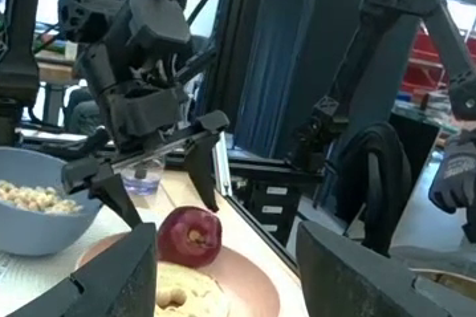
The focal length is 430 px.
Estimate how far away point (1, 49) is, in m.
0.64
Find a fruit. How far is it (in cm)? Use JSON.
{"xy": [191, 228], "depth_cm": 42.6}
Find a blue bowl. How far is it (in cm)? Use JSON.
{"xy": [29, 234], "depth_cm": 39.9}
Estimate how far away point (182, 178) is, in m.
0.79
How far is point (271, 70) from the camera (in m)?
3.70
